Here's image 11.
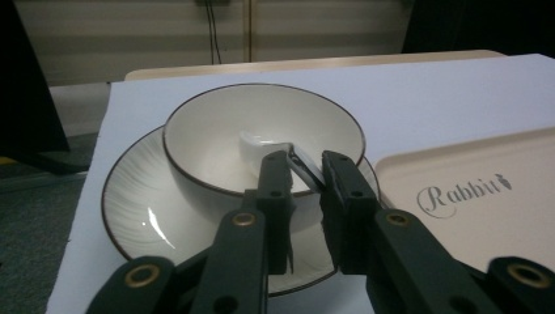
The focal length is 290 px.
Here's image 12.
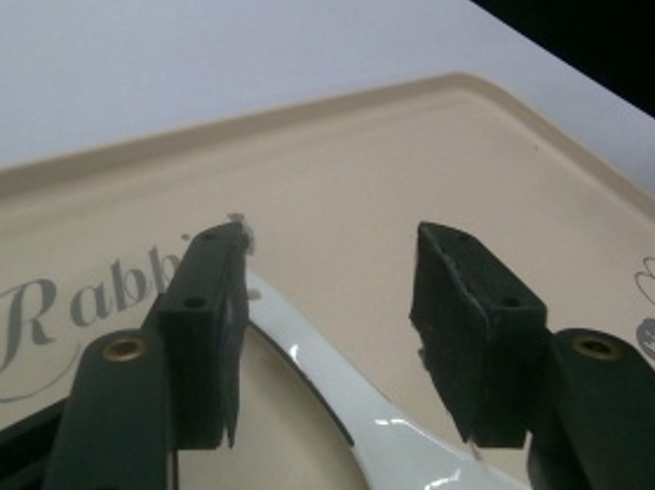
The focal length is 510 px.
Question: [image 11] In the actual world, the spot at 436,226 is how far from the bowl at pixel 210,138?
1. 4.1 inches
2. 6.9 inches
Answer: 2

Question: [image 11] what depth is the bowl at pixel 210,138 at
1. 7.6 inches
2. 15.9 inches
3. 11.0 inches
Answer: 1

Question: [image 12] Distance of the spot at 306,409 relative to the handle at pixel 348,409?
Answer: 0.5 inches

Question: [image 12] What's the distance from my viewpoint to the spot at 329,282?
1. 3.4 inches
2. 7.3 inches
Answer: 2

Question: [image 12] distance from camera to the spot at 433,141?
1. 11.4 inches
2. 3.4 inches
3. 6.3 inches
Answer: 1

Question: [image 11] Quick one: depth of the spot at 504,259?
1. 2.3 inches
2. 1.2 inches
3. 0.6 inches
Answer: 1

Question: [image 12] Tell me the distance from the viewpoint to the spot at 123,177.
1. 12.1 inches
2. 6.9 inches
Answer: 2

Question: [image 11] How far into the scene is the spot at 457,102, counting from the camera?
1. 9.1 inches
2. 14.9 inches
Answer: 2

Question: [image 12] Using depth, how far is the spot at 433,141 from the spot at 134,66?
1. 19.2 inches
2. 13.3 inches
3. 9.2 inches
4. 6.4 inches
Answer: 4

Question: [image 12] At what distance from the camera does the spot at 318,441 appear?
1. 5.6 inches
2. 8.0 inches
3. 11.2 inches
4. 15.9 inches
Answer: 1

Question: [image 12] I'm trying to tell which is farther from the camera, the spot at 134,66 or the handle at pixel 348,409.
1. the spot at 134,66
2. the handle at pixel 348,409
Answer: 1

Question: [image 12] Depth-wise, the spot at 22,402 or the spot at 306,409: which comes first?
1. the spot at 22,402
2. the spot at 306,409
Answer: 1

